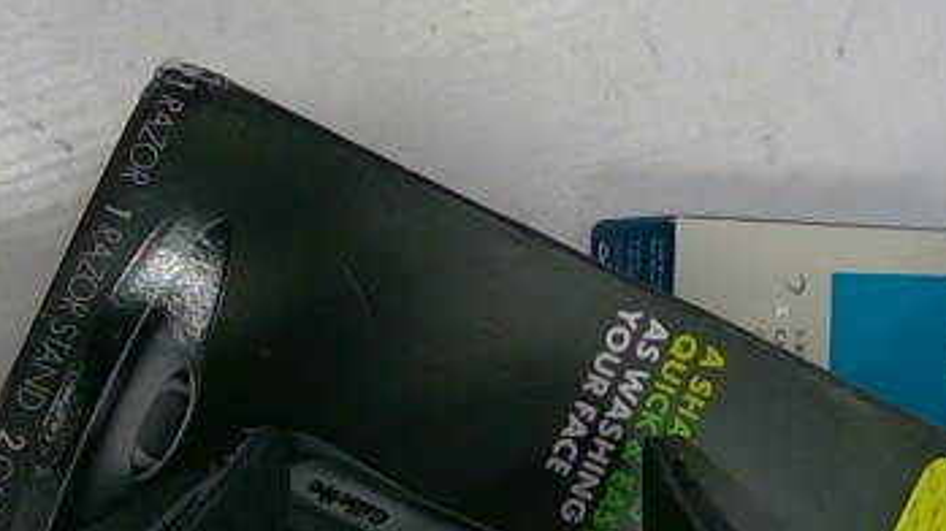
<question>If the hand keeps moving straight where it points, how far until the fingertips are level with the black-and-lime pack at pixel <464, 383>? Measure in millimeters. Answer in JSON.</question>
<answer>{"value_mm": 11}</answer>
